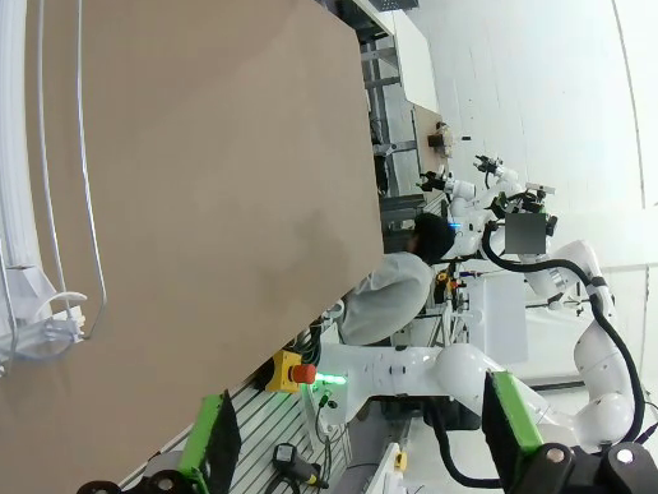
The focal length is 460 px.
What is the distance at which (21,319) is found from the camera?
10.87 inches

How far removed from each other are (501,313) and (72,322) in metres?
2.839

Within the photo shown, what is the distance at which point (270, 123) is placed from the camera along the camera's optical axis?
0.670 meters

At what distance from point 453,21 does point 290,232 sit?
4.461 metres

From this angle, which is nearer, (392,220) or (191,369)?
(191,369)

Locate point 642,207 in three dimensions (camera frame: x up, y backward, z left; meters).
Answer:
(0.425, -3.842, -3.098)

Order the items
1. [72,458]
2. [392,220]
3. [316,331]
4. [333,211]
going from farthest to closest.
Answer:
[392,220], [316,331], [333,211], [72,458]

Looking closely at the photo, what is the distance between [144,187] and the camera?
1.391 feet

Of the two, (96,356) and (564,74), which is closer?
(96,356)

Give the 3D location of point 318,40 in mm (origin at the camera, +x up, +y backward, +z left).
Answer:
(407, -847, 24)

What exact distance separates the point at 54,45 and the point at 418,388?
878 mm

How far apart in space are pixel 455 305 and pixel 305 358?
2.222 m

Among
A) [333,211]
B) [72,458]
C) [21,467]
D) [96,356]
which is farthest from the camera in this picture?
[333,211]

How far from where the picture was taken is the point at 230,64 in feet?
1.870

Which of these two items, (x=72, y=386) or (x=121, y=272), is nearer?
(x=72, y=386)

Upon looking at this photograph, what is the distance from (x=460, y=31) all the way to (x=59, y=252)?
478.8 cm

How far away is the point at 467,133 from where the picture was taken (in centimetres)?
445.3

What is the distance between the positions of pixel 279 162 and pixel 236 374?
32.0cm

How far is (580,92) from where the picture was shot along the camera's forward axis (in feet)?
12.864

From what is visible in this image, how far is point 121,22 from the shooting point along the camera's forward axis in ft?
1.276

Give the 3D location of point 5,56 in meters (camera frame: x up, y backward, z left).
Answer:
(0.146, -0.269, 0.246)

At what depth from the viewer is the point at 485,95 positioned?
4.301 meters

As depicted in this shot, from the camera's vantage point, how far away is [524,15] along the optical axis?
13.068 ft
